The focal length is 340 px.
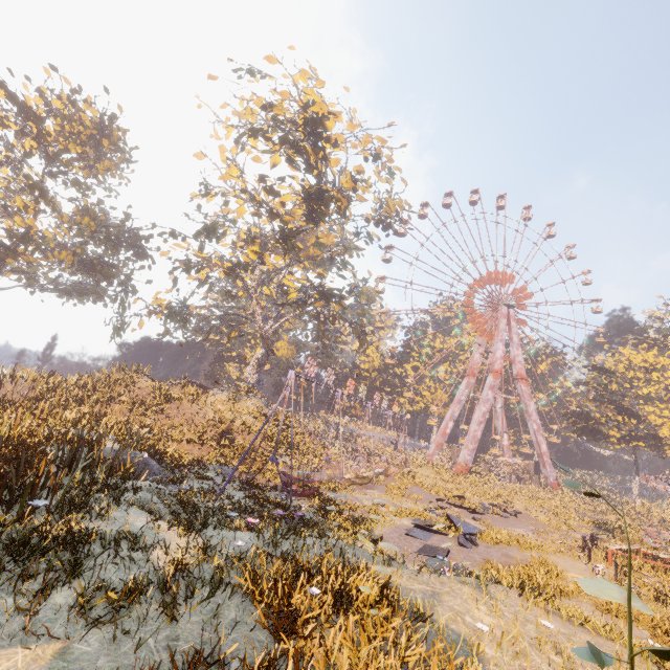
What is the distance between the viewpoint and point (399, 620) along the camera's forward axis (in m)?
4.77

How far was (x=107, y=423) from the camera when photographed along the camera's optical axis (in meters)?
18.2

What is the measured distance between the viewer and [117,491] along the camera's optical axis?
912cm

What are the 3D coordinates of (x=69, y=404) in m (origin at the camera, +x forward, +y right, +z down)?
(21.47, -17.01, 4.46)

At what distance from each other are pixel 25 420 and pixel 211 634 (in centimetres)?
1779

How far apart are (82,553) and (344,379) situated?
59.9 m

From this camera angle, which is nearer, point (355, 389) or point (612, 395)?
point (612, 395)

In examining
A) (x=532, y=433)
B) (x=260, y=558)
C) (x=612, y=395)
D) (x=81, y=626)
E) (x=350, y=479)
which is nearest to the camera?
(x=81, y=626)

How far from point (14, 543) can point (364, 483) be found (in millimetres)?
21795

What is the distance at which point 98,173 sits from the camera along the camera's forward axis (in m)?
37.3

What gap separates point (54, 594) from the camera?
452 cm

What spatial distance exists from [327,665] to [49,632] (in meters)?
3.20

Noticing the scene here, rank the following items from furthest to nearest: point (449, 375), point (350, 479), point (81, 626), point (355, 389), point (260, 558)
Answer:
point (449, 375) > point (355, 389) > point (350, 479) > point (260, 558) > point (81, 626)

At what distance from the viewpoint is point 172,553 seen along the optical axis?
631cm

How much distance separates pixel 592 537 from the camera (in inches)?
670

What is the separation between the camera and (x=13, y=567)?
491cm

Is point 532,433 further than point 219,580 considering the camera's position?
Yes

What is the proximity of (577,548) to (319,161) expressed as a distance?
2850 centimetres

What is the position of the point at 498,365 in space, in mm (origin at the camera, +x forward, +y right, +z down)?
(49594, 24254, 4572)

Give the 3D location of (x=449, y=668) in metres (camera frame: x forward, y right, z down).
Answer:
(4.34, 1.49, 4.32)

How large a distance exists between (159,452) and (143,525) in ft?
42.0

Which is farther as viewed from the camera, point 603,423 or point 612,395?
point 612,395

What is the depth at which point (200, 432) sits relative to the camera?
81.0 feet
